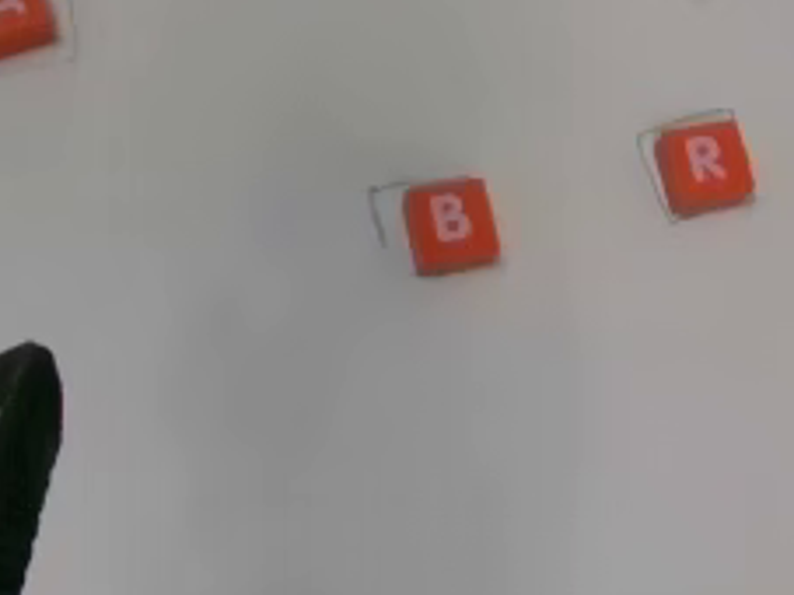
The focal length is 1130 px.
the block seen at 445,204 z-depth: 16 in
